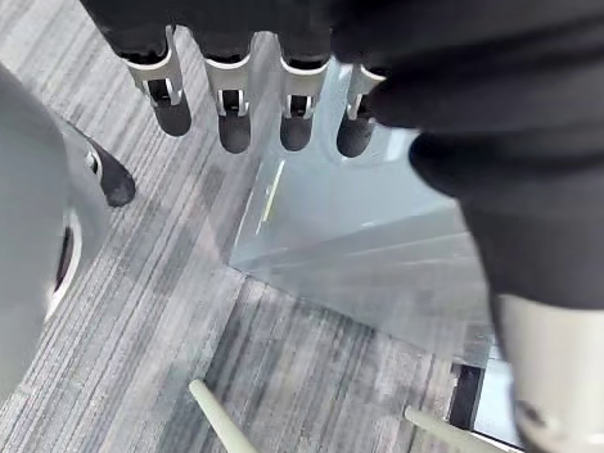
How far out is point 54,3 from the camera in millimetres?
574

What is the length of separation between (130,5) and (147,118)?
0.578 m

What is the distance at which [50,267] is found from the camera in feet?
0.532

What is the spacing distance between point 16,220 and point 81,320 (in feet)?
1.530

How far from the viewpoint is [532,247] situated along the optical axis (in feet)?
0.235

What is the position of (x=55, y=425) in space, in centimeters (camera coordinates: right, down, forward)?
(-31.9, 25.7, 51.5)

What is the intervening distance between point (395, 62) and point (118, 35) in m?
0.075

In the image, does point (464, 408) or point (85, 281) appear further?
point (464, 408)

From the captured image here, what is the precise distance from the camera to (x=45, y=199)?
15.1cm

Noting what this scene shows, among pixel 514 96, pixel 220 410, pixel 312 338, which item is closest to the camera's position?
pixel 514 96

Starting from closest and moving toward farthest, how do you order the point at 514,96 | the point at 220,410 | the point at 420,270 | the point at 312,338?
1. the point at 514,96
2. the point at 420,270
3. the point at 220,410
4. the point at 312,338

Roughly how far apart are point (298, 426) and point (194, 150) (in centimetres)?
47.5

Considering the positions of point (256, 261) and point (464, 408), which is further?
point (464, 408)

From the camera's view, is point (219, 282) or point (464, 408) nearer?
point (219, 282)

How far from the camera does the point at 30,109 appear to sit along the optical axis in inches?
5.89

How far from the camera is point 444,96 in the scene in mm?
63

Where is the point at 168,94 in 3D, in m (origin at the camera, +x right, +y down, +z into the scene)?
(-0.049, -0.049, 0.141)

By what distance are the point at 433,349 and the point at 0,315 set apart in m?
0.736

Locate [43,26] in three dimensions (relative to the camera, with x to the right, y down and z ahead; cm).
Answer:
(-38.6, -29.9, 56.3)

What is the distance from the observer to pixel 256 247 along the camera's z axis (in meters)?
0.580

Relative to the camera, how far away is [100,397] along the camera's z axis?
0.536 metres

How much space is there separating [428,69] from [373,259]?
0.313 m

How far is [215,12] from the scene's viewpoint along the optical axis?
0.076 meters
